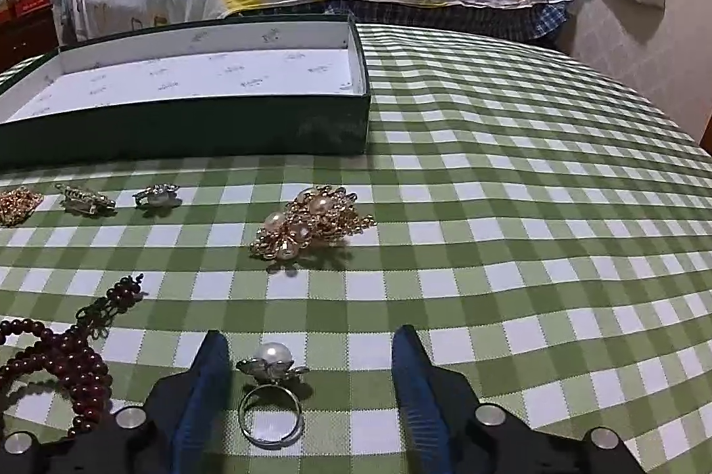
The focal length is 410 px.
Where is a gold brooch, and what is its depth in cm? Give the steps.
Position in the image: (322, 215)
Opposite edges: (252, 243), (354, 202)
Apparent span = √((354 - 252)² + (243 - 202)²) = 110 px
Real span ≈ 4.8 cm
Distance from the camera = focal length × real span / apparent span = 410 × 4.8 / 110 = 17.9 cm
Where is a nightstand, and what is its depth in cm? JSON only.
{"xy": [15, 40], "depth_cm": 151.0}
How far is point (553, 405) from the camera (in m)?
0.108
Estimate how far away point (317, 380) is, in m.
0.121
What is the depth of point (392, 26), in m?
0.514
